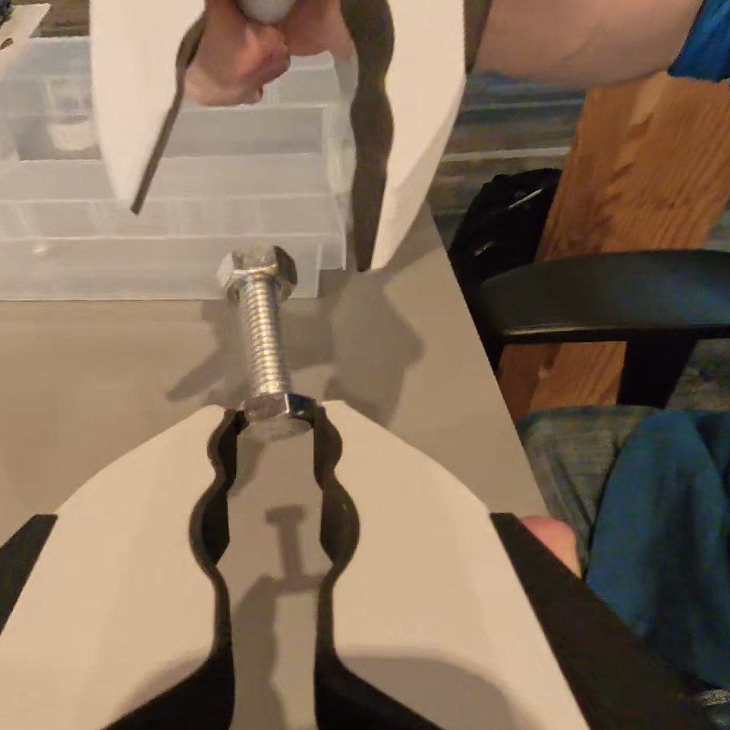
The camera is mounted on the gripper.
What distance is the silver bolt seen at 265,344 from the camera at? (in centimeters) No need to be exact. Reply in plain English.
The distance between the lens and the silver bolt seen at 265,344 is 14 cm.

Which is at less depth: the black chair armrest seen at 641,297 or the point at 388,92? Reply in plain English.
Comparing the black chair armrest seen at 641,297 with the point at 388,92, the nearer to the camera is the point at 388,92.

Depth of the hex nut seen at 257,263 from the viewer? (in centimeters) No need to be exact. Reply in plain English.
From the lens, the hex nut seen at 257,263 is about 14 cm away.

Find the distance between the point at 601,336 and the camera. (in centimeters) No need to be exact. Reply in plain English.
The distance between the lens and the point at 601,336 is 49 cm.

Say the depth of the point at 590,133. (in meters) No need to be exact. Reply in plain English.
The distance between the lens and the point at 590,133 is 1.02 m.

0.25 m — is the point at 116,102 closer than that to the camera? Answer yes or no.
yes

